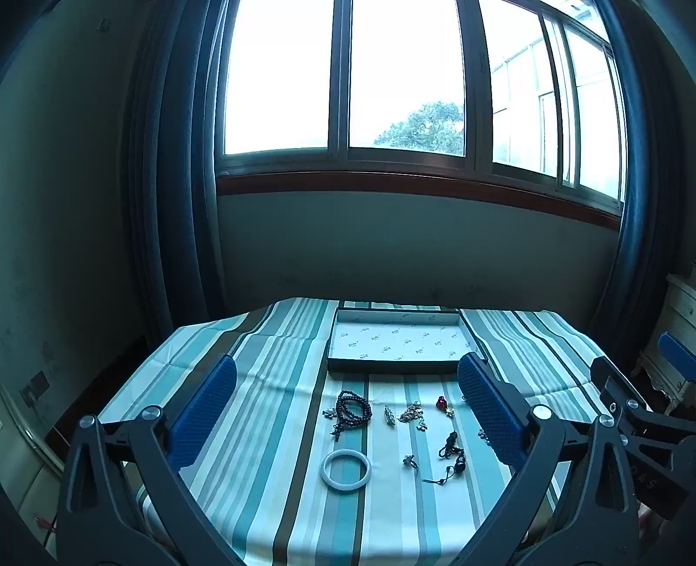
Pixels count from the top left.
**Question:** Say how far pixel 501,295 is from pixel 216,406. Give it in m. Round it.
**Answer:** 1.16 metres

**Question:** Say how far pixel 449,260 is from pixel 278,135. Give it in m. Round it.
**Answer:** 0.84 metres

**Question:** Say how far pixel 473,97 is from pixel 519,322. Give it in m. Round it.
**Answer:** 0.89 metres

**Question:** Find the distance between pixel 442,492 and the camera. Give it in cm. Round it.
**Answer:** 25 centimetres

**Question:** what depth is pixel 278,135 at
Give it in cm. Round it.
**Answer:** 94 centimetres

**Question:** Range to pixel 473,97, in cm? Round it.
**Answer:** 82 centimetres

